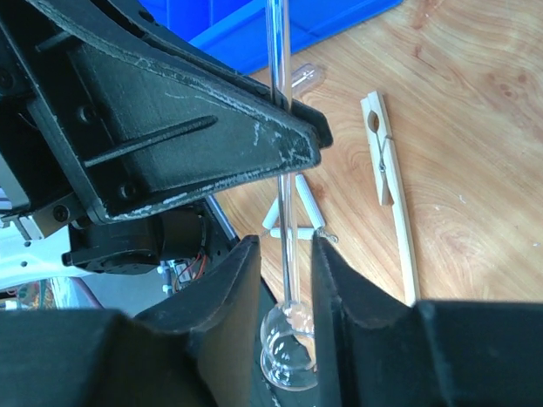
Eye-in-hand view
depth at pixel (424,222) (millimetres):
275
depth margin pixel (454,252) over pixel (118,216) (millimetres):
123
pixel (118,216) to pixel (17,80) straight line (millimetres):
52
camera depth of pixel (403,51) (millimetres):
288
